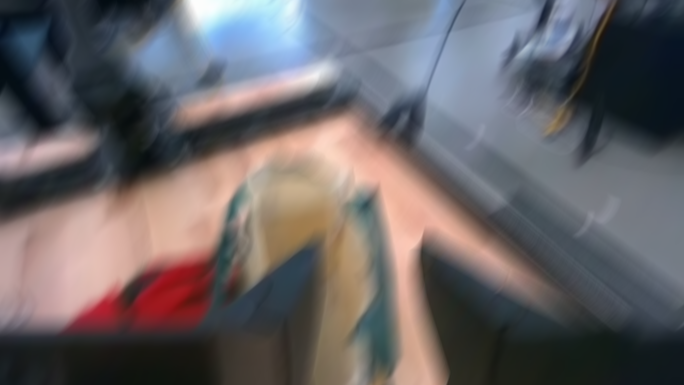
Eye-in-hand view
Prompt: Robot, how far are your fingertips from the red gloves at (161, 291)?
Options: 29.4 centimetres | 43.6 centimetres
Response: 29.4 centimetres

